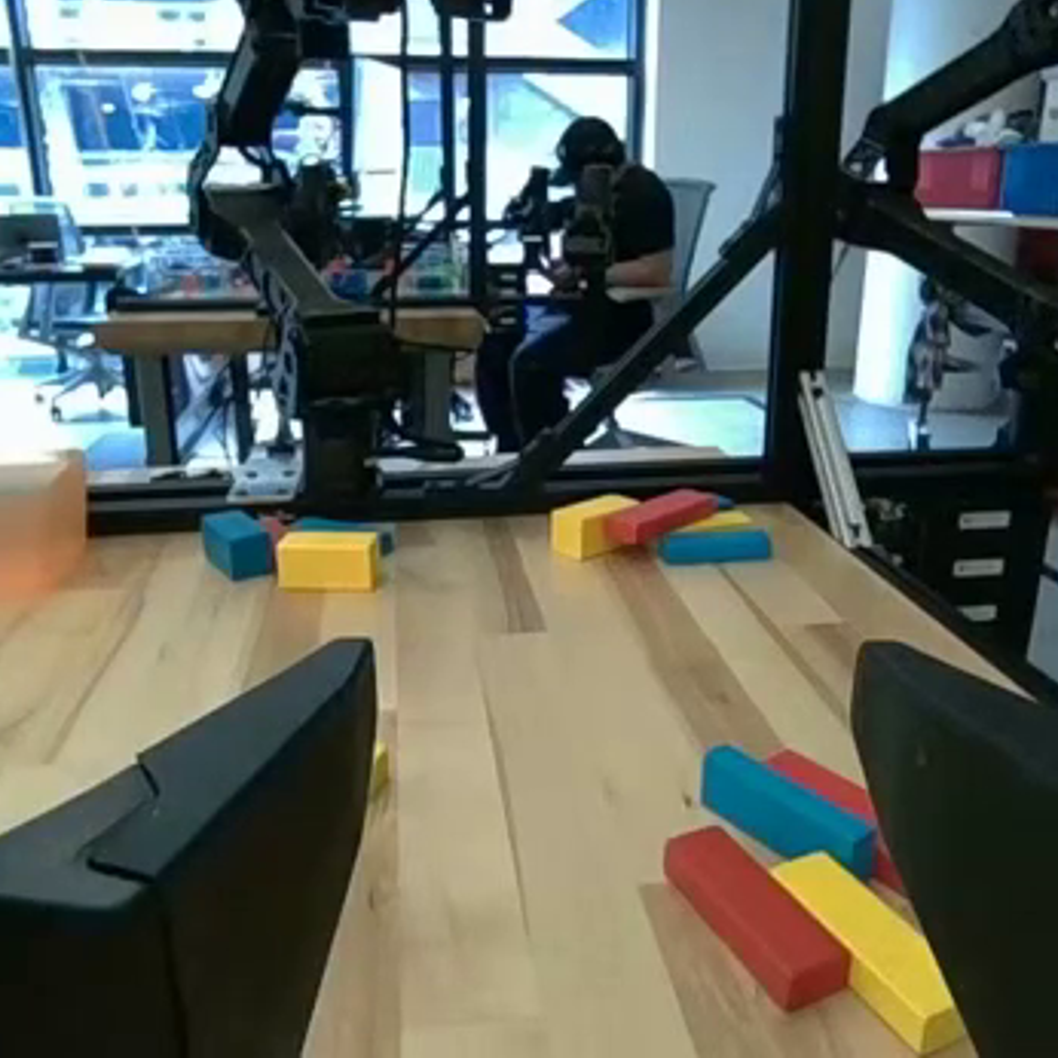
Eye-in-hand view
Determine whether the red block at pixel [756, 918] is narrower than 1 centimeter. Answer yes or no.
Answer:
No.
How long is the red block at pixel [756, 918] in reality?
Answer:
I'd say 7.2 centimeters.
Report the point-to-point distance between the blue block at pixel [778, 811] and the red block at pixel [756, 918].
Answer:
Estimated: 6.0 centimeters.
